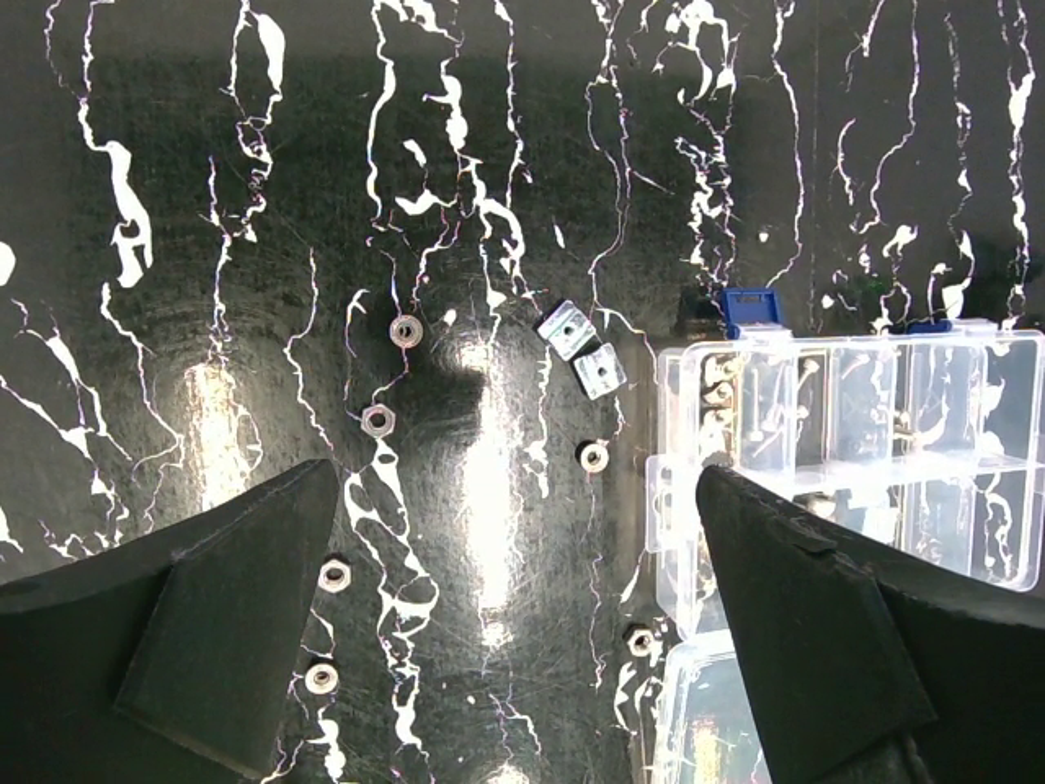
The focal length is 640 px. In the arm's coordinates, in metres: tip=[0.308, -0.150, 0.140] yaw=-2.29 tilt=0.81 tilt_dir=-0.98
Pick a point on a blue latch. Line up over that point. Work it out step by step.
Blue latch: pixel (748, 309)
Going straight down, the gripper lands at: (438, 415)
Error right in the image ≈ 0.136 m
Error up in the image ≈ 0.048 m
Image right, in the arm's axes = (cos(yaw), sin(yaw)) = (cos(-2.29), sin(-2.29)) = (-0.659, -0.752)
Image up, in the arm's axes = (-sin(yaw), cos(yaw)) = (0.752, -0.659)
Move = error right × image right + error up × image up = 0.136 × (-0.659, -0.752) + 0.048 × (0.752, -0.659) = (-0.054, -0.134) m
Goal = tip + move = (0.308, -0.150) + (-0.054, -0.134) = (0.254, -0.284) m
Length of the move = √((-0.054)² + (-0.134)²) = 0.144 m
Lined up before moving (within 0.02 m)? 0.144 ≥ 0.02, so no
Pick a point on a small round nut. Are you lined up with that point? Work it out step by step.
Small round nut: pixel (379, 417)
Going straight down, the gripper lands at: (438, 415)
Error right in the image ≈ -0.025 m
Error up in the image ≈ 0.000 m
Image right, in the arm's axes = (cos(yaw), sin(yaw)) = (cos(-2.29), sin(-2.29)) = (-0.659, -0.752)
Image up, in the arm's axes = (-sin(yaw), cos(yaw)) = (0.752, -0.659)
Move = error right × image right + error up × image up = -0.025 × (-0.659, -0.752) + 0.000 × (0.752, -0.659) = (0.016, 0.019) m
Goal = tip + move = (0.308, -0.150) + (0.016, 0.019) = (0.324, -0.131) m
Length of the move = √(0.016² + 0.019²) = 0.025 m
Lined up (within 0.02 m)? 0.025 ≥ 0.02, so no
